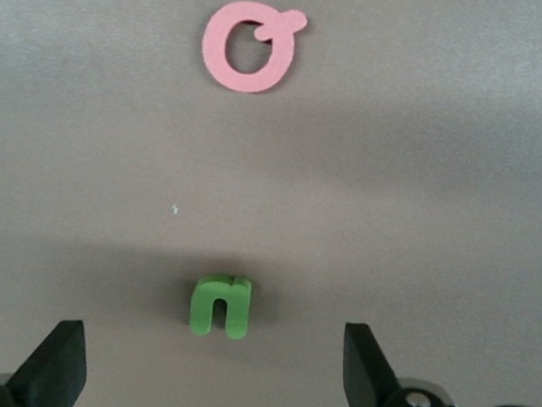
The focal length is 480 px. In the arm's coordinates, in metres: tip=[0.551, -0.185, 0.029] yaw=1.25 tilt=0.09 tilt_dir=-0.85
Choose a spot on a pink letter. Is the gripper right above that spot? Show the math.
Pink letter: pixel (279, 26)
Where the gripper would land: (221, 315)
Gap right in the picture ≈ 0.024 m
Gap up in the picture ≈ 0.110 m
Picture right, in the arm's axes = (cos(yaw), sin(yaw)) = (cos(1.25), sin(1.25)) = (0.315, 0.949)
Picture up, in the arm's axes = (-sin(yaw), cos(yaw)) = (-0.949, 0.315)
Move = gap right × picture right + gap up × picture up = 0.024 × (0.315, 0.949) + 0.110 × (-0.949, 0.315) = (-0.097, 0.057) m
Target = tip + move = (0.551, -0.185) + (-0.097, 0.057) = (0.454, -0.128) m
Distance to move = √((-0.097)² + 0.057²) = 0.113 m
Lined up (within 0.02 m)? 0.113 ≥ 0.02, so no
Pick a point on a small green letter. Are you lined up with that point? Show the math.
Small green letter: pixel (219, 287)
Where the gripper would land: (221, 315)
Gap right in the picture ≈ -0.001 m
Gap up in the picture ≈ 0.011 m
Picture right, in the arm's axes = (cos(yaw), sin(yaw)) = (cos(1.25), sin(1.25)) = (0.315, 0.949)
Picture up, in the arm's axes = (-sin(yaw), cos(yaw)) = (-0.949, 0.315)
Move = gap right × picture right + gap up × picture up = -0.001 × (0.315, 0.949) + 0.011 × (-0.949, 0.315) = (-0.011, 0.003) m
Target = tip + move = (0.551, -0.185) + (-0.011, 0.003) = (0.540, -0.182) m
Distance to move = √((-0.011)² + 0.003²) = 0.011 m
Lined up (within 0.02 m)? 0.011 < 0.02, so yes
